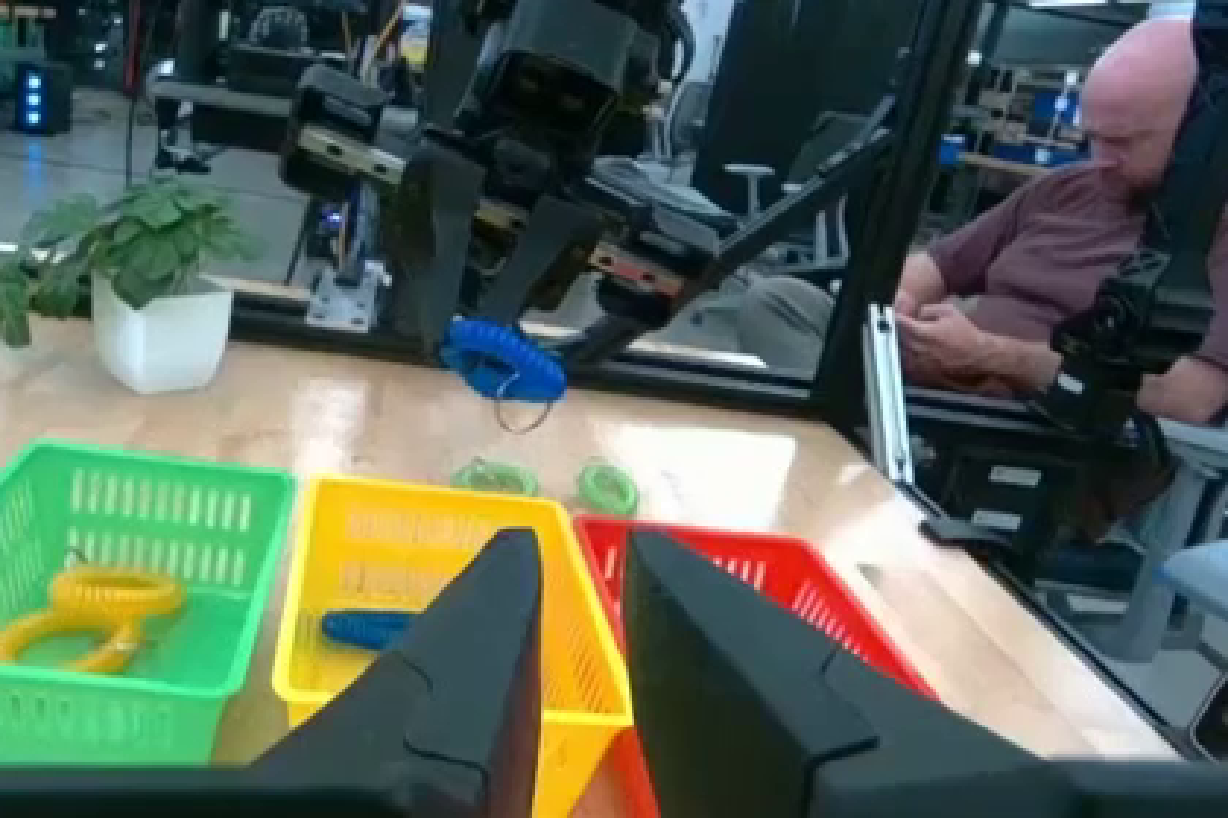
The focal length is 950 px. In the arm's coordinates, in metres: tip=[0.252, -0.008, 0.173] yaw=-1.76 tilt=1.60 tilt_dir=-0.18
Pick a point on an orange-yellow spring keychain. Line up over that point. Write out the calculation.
Orange-yellow spring keychain: at (106, 600)
Where the gripper would land: below the picture
Gap right in the picture ≈ -0.134 m
Gap up in the picture ≈ 0.221 m
Picture right, in the arm's axes = (cos(yaw), sin(yaw)) = (cos(-1.76), sin(-1.76)) = (-0.188, -0.982)
Picture up, in the arm's axes = (-sin(yaw), cos(yaw)) = (0.982, -0.188)
Move = gap right * picture right + gap up * picture up = -0.134 * (-0.188, -0.982) + 0.221 * (0.982, -0.188) = (0.242, 0.090) m
New position = tip + move = (0.252, -0.008) + (0.242, 0.090) = (0.494, 0.082) m
Distance to move = sqrt(0.242^2 + 0.090^2) = 0.258 m
Lined up to begin with (within 0.02 m)? 0.258 >= 0.02, so no
